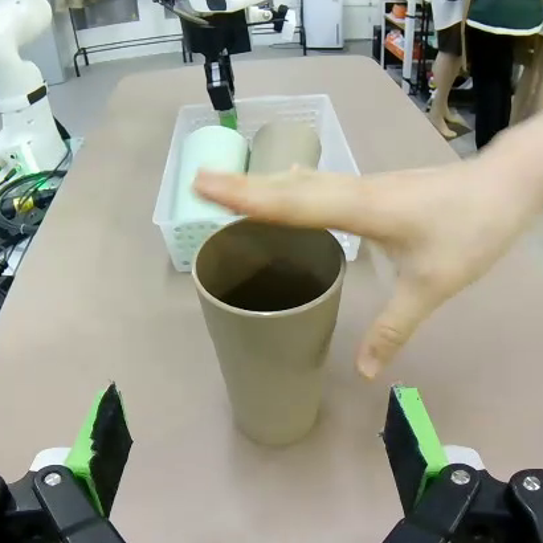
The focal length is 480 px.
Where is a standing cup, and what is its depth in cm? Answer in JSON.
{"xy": [269, 335], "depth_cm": 24.9}
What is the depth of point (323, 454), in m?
0.336
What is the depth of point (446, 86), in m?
2.352
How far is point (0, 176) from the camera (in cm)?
91.9
